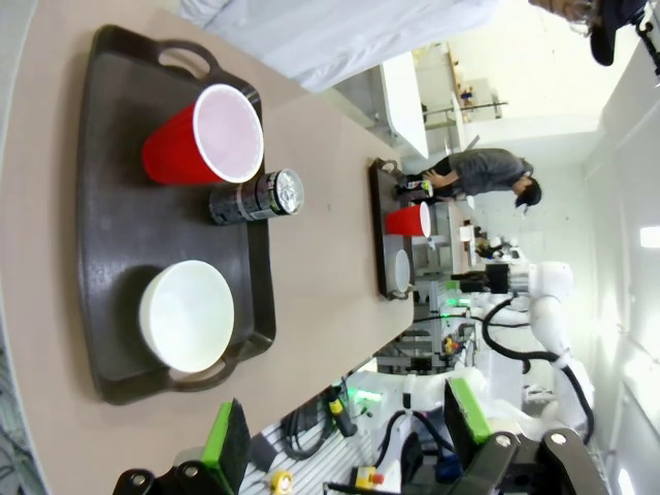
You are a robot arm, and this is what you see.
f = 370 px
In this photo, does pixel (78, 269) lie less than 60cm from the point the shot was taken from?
Yes
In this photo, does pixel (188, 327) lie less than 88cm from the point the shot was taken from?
Yes
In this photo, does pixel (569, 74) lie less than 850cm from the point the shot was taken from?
Yes
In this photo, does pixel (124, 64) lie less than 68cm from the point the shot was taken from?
Yes
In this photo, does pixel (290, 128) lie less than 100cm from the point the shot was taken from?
Yes
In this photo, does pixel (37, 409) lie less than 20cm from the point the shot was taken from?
No
